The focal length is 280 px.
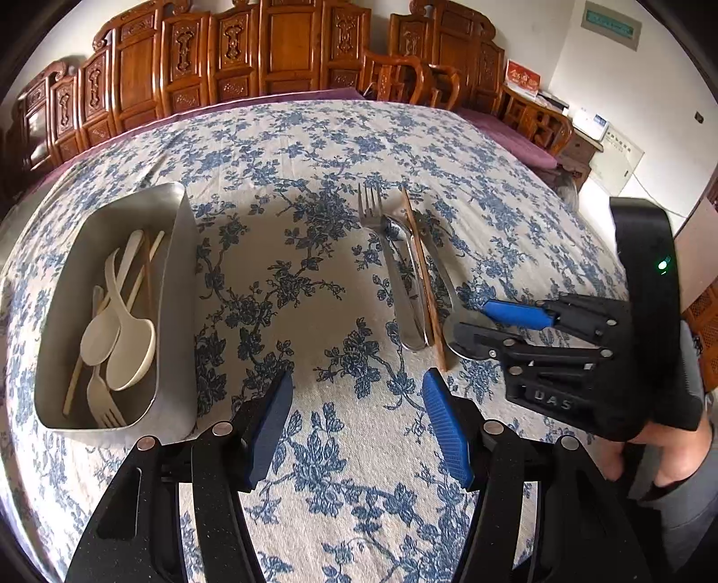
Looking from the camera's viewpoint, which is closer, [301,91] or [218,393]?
[218,393]

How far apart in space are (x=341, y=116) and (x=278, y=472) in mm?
559

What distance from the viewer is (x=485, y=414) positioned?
0.169 metres

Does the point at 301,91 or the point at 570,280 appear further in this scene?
the point at 301,91

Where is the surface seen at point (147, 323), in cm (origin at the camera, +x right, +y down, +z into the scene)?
(-14.8, 1.3, 15.2)

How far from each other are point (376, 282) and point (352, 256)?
3.3 cm

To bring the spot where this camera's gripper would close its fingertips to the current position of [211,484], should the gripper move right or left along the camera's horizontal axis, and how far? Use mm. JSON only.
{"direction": "left", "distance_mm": 35}

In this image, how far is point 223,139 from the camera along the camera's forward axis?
354mm

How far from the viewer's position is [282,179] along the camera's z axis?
0.292 metres

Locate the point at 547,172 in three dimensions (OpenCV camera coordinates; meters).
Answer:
(0.841, -0.593, 0.913)

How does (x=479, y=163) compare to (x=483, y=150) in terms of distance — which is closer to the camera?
(x=479, y=163)

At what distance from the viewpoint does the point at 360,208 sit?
0.868 feet

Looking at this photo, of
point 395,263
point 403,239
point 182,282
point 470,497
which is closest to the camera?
point 470,497

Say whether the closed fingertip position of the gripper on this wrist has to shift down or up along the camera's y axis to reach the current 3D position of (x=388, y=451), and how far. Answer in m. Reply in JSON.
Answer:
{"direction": "down", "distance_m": 0.054}

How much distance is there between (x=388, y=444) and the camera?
153 mm

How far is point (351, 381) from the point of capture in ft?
0.569

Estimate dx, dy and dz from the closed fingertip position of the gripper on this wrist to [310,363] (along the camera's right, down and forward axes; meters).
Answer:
(-0.031, 0.003, 0.046)

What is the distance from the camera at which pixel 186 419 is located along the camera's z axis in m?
0.128

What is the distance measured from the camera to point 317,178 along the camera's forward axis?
0.299m

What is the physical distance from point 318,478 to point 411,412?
0.071 meters

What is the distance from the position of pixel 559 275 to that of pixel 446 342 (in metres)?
0.199

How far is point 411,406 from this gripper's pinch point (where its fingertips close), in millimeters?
60

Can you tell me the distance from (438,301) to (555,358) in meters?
0.114

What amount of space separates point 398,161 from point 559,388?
13.86 inches

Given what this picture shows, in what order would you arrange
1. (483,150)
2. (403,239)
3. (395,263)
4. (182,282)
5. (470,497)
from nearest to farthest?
(470,497)
(182,282)
(395,263)
(403,239)
(483,150)

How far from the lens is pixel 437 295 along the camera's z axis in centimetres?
22.2

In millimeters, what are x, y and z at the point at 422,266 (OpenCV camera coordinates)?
(56, -34, 236)
